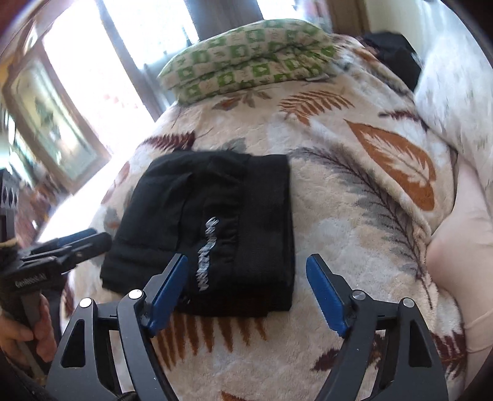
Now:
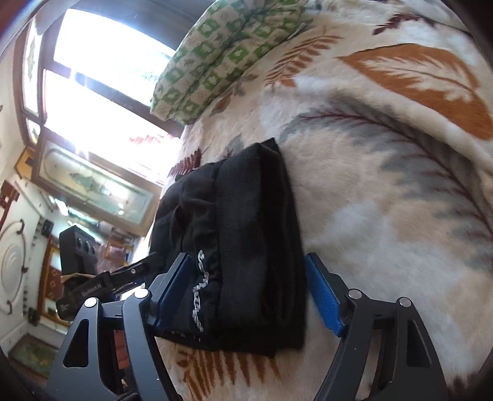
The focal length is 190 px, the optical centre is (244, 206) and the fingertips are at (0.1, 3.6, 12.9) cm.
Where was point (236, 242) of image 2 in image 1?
[260, 217]
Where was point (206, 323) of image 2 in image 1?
[216, 279]
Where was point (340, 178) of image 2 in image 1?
[327, 200]
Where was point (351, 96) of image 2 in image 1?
[349, 154]
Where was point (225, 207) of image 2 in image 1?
[253, 189]
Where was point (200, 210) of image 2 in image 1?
[226, 184]
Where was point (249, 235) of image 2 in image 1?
[273, 216]
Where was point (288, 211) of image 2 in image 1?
[289, 209]
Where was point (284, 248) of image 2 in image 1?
[287, 232]
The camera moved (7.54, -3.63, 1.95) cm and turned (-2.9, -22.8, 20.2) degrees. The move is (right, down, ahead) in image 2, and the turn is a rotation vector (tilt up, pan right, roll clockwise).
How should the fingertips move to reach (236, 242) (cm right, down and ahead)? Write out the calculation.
Same point in image 1: (260, 217)
Lens distortion: small
Without the rotation = (260, 217) rotated by (2.9, 22.8, -20.2) degrees = (343, 187)
Parallax in x = 343 - 236 = 107 px
Pixels from centre = 343 - 244 = 99 px
Depth = (focal length × move right - pixels from centre × move ahead) / parallax = (190 × 7.54 - 99 × 1.95) / 107 = (1432.6 - 193.05) / 107 = 1239.55 / 107 = 11.6 cm
Right of the camera = (x - centre x) × depth / focal length = (236 - 244) × 11.6 / 190 = -0.5 cm
Down from the camera = (y - centre y) × depth / focal length = (242 - 206) × 11.6 / 190 = 2.2 cm
From the fingertips = (right, down, depth) - fingertips = (-0.5, 2.2, 11.6) - (0.1, 3.6, 12.9) = (-0.6, -1.4, -1.3) cm
Between the fingers? maybe
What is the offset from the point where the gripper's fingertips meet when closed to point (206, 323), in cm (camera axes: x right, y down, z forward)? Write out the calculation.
Same point in image 1: (216, 279)
Lens distortion: significant, but it mostly cancels in the depth
Without the rotation = (216, 279) rotated by (2.9, 22.8, -20.2) degrees = (318, 263)
Parallax in x = 318 - 206 = 112 px
Pixels from centre = 318 - 244 = 74 px
Depth = (focal length × move right - pixels from centre × move ahead) / parallax = (190 × 7.54 - 74 × 1.95) / 112 = (1432.6 - 144.3) / 112 = 1288.3 / 112 = 11.5 cm
Right of the camera ≈ -2.7 cm
Down from the camera ≈ 8.3 cm
From the fingertips = (right, down, depth) - fingertips = (-2.7, 8.3, 11.5) - (0.1, 3.6, 12.9) = (-2.8, 4.7, -1.4) cm
Between the fingers? no
